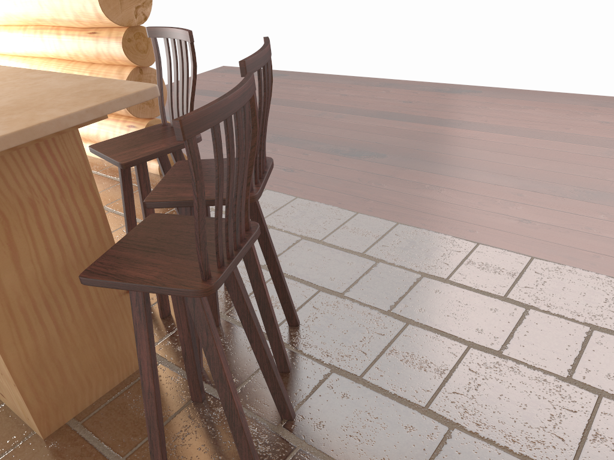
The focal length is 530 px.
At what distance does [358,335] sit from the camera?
96.5 inches

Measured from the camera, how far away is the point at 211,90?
682 cm

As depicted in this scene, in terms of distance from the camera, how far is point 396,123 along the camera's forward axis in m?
4.98

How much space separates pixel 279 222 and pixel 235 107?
7.22 feet

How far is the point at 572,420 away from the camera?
1932 millimetres

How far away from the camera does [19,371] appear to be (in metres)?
1.96

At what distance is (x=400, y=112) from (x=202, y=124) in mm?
4310

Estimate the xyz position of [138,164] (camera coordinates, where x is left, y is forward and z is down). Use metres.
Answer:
(0.74, 2.33, -0.29)

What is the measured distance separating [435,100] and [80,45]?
3358 millimetres

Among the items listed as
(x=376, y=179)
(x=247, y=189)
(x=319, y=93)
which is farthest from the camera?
(x=319, y=93)

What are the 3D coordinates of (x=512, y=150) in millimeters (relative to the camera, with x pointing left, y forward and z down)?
(-1601, 4146, -624)

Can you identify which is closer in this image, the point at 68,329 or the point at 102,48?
the point at 68,329

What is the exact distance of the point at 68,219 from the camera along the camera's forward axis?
77.6 inches

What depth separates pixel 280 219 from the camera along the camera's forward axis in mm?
3528

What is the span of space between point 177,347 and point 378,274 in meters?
1.10

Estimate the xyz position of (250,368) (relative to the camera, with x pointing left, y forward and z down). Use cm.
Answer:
(25, 233, 61)

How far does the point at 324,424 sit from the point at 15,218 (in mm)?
1336

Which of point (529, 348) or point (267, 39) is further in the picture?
point (529, 348)

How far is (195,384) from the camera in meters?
2.13

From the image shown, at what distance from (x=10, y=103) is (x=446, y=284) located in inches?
81.5

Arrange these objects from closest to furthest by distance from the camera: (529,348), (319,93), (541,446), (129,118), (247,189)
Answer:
(247,189) < (541,446) < (529,348) < (129,118) < (319,93)

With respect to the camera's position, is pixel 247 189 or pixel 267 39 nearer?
pixel 247 189

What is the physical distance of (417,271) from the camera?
2.85 meters
